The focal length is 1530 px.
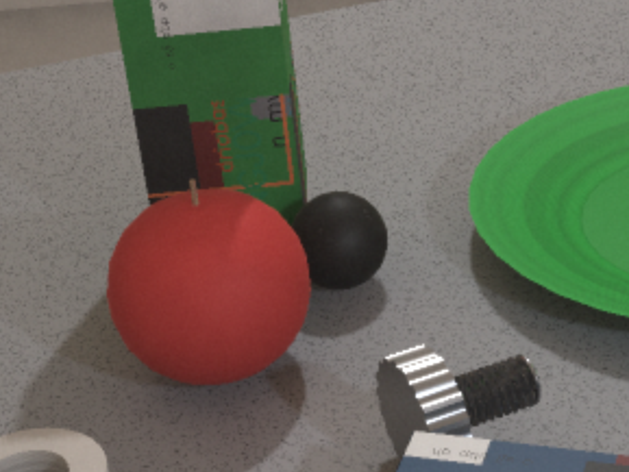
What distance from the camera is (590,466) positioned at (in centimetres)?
48.7

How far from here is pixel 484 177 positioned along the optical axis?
27.79 inches

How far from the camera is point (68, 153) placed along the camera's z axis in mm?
821

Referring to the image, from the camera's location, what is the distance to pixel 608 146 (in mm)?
742

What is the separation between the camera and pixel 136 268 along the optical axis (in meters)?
0.58

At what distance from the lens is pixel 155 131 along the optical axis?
0.66 meters

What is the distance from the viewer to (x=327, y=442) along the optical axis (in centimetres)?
57.4

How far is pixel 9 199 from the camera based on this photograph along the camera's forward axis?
0.78 metres
